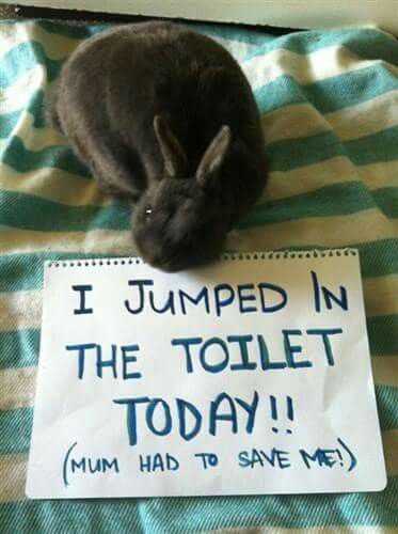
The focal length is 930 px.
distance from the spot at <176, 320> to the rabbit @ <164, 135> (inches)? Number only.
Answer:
6.6
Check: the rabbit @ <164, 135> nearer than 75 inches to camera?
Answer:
yes
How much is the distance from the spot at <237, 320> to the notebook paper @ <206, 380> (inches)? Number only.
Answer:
2.5
